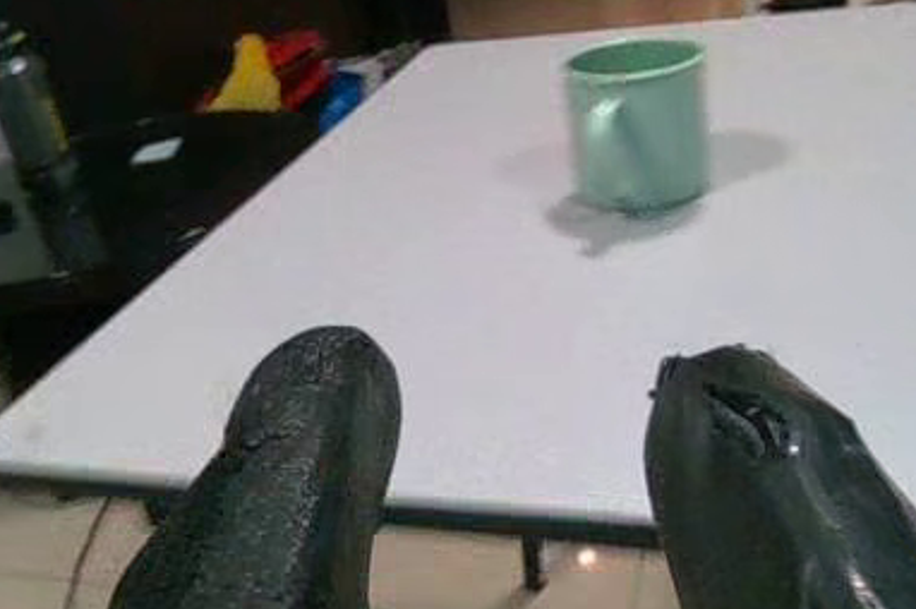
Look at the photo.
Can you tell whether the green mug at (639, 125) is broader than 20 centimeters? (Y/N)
N
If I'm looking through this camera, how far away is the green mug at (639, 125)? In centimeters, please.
50.5
